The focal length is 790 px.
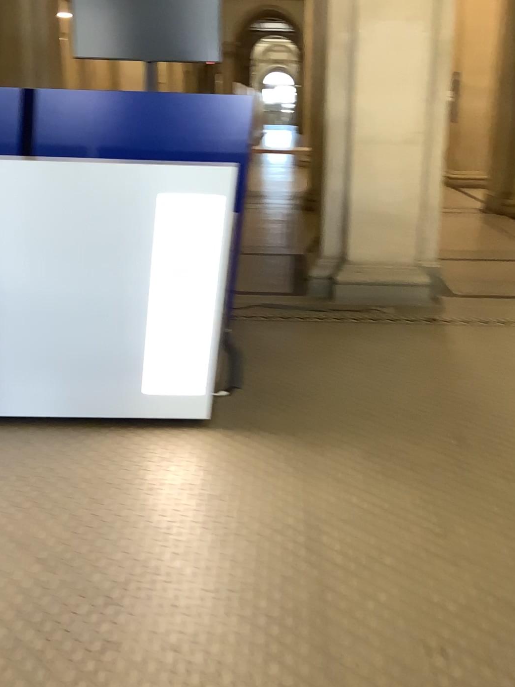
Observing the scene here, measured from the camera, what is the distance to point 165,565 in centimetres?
253

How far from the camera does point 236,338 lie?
15.9ft

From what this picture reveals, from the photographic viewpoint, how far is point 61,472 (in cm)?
314

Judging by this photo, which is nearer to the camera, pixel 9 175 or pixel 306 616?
pixel 306 616

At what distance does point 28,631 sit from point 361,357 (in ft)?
8.84

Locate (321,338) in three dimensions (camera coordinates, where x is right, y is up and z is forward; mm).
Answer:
(392, 29, 4846)

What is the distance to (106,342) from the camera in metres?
3.47

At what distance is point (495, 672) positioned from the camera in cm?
206

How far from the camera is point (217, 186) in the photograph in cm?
326

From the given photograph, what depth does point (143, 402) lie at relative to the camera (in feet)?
11.7

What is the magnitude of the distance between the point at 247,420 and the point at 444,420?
913 millimetres

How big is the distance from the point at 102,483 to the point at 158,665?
106 centimetres

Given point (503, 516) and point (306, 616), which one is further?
point (503, 516)

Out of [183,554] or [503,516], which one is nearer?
[183,554]

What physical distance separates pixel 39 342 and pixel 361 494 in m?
1.54

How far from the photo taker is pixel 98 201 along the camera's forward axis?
10.7ft

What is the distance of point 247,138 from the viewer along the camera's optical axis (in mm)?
4798

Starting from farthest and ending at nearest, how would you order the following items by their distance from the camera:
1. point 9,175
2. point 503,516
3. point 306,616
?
point 9,175, point 503,516, point 306,616

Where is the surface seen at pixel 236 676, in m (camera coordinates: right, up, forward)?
(-0.05, -0.84, 2.05)

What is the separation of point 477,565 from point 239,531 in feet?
2.58

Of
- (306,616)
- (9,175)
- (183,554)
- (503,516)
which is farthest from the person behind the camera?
(9,175)

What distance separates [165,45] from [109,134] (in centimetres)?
66

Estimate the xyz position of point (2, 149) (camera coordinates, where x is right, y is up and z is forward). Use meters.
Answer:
(-1.51, 1.15, 4.70)
